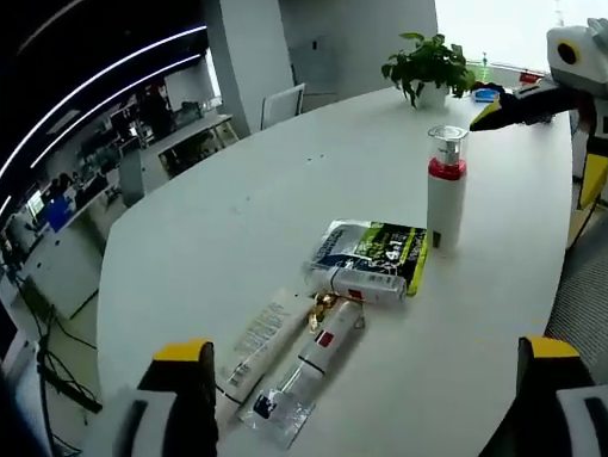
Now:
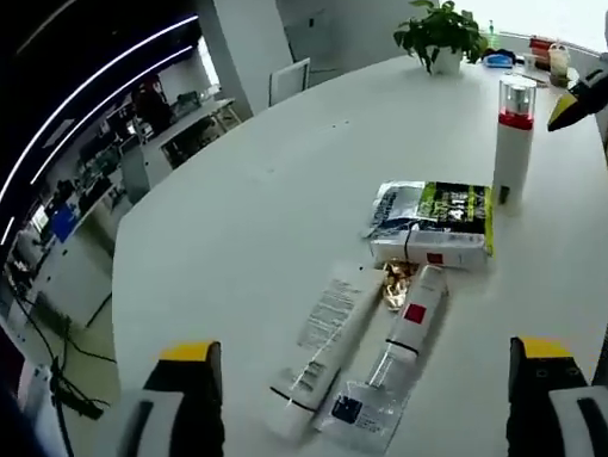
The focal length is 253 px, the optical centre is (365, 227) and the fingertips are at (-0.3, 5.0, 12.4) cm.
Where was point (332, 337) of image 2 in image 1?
[260, 348]
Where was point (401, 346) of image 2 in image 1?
[310, 365]
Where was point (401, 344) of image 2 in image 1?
[310, 363]
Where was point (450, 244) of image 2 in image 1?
[368, 283]
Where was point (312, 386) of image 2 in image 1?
[239, 383]
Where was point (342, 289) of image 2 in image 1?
[276, 310]
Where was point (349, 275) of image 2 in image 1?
[285, 299]
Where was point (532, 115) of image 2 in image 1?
[463, 163]
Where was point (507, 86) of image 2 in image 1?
[437, 138]
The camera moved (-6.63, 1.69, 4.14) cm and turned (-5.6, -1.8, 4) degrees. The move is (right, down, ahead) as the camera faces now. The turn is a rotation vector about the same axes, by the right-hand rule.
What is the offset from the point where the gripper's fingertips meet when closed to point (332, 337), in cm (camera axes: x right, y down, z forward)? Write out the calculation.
Same point in image 1: (260, 348)
Lens distortion: too large to triangulate
Estimated depth ≈ 20.0 cm
Right of the camera ≈ -2.9 cm
Down from the camera ≈ 9.4 cm
From the fingertips = (right, down, depth) − fingertips = (-2.9, 9.4, 20.0) − (-0.3, 5.0, 12.4) = (-2.6, 4.4, 7.6) cm
Between the fingers? no
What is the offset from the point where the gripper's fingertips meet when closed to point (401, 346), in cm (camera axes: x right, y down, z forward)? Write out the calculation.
Same point in image 1: (310, 365)
Lens distortion: too large to triangulate
Estimated depth ≈ 17.9 cm
Right of the camera ≈ 2.7 cm
Down from the camera ≈ 9.2 cm
From the fingertips = (right, down, depth) − fingertips = (2.7, 9.2, 17.9) − (-0.3, 5.0, 12.4) = (3.0, 4.2, 5.5) cm
Between the fingers? no
